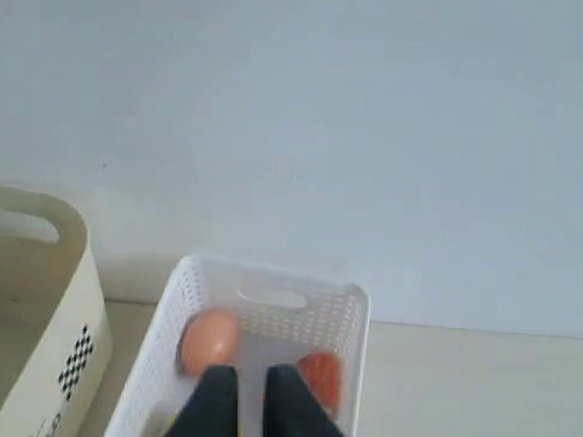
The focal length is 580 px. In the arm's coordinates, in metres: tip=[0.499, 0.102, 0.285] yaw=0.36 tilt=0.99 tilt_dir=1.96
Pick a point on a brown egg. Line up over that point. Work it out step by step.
Brown egg: at (211, 336)
Spot straight below the gripper: below the picture
Gap right in the picture: about -0.038 m
Gap up in the picture: about 0.168 m
Picture right, in the arm's axes = (cos(yaw), sin(yaw)) = (cos(0.36), sin(0.36)) = (0.936, 0.352)
Picture up, in the arm's axes = (-sin(yaw), cos(yaw)) = (-0.352, 0.936)
Move = gap right * picture right + gap up * picture up = -0.038 * (0.936, 0.352) + 0.168 * (-0.352, 0.936) = (-0.095, 0.144) m
Target = tip + move = (0.499, 0.102) + (-0.095, 0.144) = (0.404, 0.246) m
Distance to move = sqrt((-0.095)^2 + 0.144^2) = 0.173 m
Lined up already (within 0.02 m)? 0.173 >= 0.02, so no
